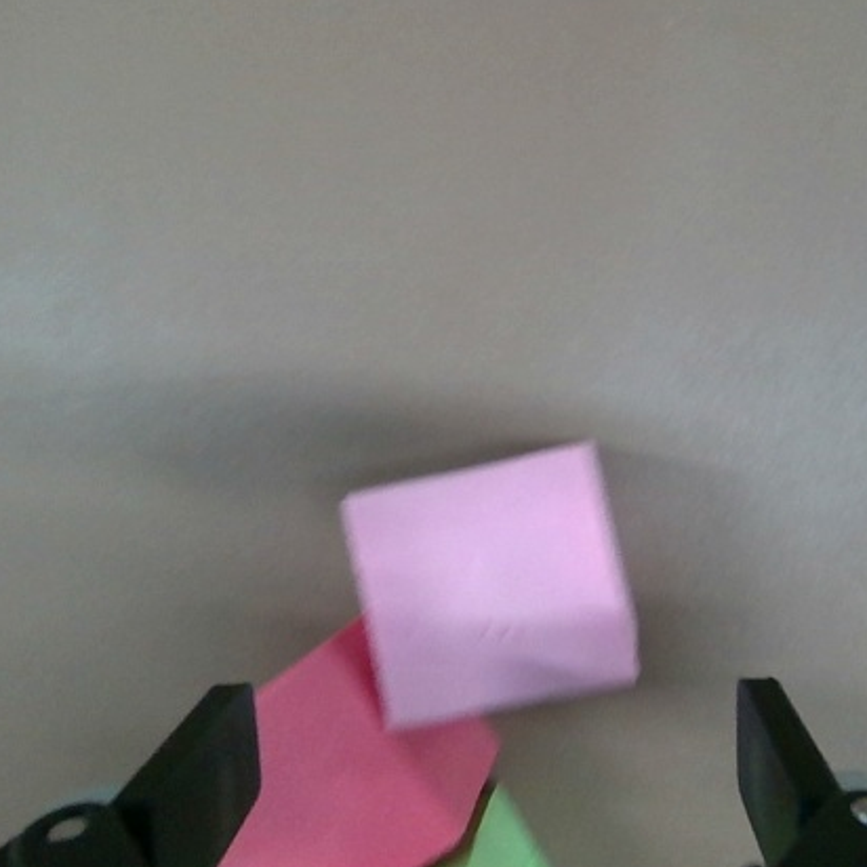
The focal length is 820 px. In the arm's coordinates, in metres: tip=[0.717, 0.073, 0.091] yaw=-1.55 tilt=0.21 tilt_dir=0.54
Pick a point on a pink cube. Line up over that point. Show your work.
Pink cube: at (489, 567)
Spot straight below the gripper: (525, 645)
Gap right in the image ≈ -0.009 m
Gap up in the image ≈ 0.019 m
Image right, in the arm's axes = (cos(yaw), sin(yaw)) = (cos(-1.55), sin(-1.55)) = (0.021, -1.000)
Image up, in the arm's axes = (-sin(yaw), cos(yaw)) = (1.000, 0.021)
Move = gap right * image right + gap up * image up = -0.009 * (0.021, -1.000) + 0.019 * (1.000, 0.021) = (0.019, 0.009) m
Target = tip + move = (0.717, 0.073) + (0.019, 0.009) = (0.736, 0.082) m
Length of the move = sqrt(0.019^2 + 0.009^2) = 0.021 m
Lined up before moving (within 0.02 m)? 0.021 >= 0.02, so no
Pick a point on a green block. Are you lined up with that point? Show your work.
Green block: at (497, 861)
Spot straight below the gripper: (525, 645)
Gap right in the image ≈ -0.013 m
Gap up in the image ≈ -0.072 m
Image right, in the arm's axes = (cos(yaw), sin(yaw)) = (cos(-1.55), sin(-1.55)) = (0.021, -1.000)
Image up, in the arm's axes = (-sin(yaw), cos(yaw)) = (1.000, 0.021)
Move = gap right * image right + gap up * image up = -0.013 * (0.021, -1.000) + (-0.072) * (1.000, 0.021) = (-0.072, 0.011) m
Target = tip + move = (0.717, 0.073) + (-0.072, 0.011) = (0.645, 0.084) m
Length of the move = sqrt((-0.072)^2 + 0.011^2) = 0.073 m
Lined up (within 0.02 m)? 0.073 >= 0.02, so no
